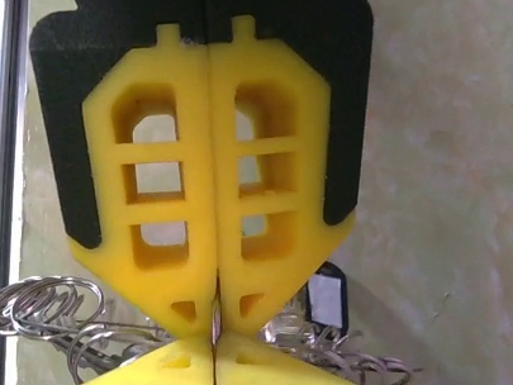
**After a 23 centimeters push forward along its pointing axis, is the end effector still shy of the white-labelled tag near (x=332, y=302)?**
no

**How far left or right of the fingertips is the white-labelled tag near (x=332, y=302)? Use centimetres.**
right by 6.3 centimeters

